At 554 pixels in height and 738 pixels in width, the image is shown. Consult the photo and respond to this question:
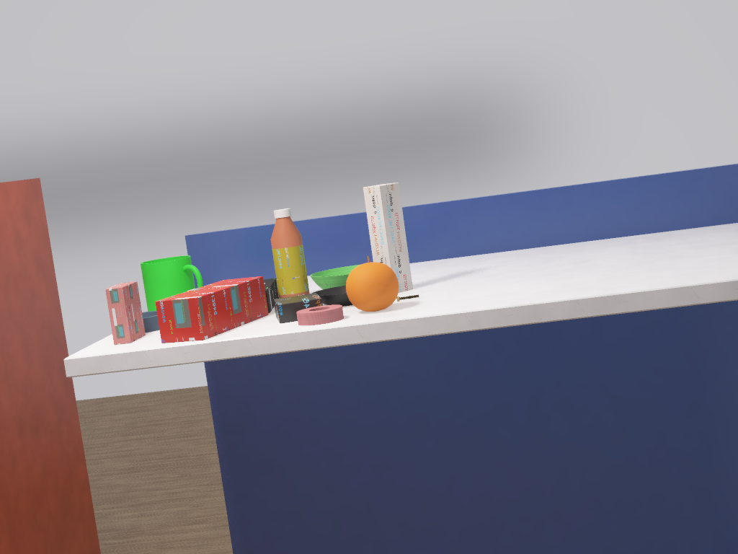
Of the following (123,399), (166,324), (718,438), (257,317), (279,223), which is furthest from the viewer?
(123,399)

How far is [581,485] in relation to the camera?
106.23 inches

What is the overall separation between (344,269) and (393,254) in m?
0.186

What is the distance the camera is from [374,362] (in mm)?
2721

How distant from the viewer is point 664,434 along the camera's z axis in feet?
8.742

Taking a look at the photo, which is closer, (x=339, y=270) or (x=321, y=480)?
(x=339, y=270)

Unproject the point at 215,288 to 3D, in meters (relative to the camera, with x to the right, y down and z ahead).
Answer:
(-0.242, 0.018, 2.048)

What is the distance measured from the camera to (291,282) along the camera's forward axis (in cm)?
227.3

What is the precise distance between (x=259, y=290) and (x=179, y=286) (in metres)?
0.237

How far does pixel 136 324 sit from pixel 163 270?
0.243 meters

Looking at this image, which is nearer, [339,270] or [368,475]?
[339,270]

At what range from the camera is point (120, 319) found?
79.83 inches

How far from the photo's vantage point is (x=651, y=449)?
2.671m

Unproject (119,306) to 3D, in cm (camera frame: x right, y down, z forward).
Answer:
(-38.8, 4.5, 202.5)

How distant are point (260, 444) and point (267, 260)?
39.6 cm

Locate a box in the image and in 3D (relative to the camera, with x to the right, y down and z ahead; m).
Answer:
[295,305], at (-0.114, 0.044, 2.019)

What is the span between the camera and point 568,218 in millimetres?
2636

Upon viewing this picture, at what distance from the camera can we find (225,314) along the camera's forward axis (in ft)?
6.615
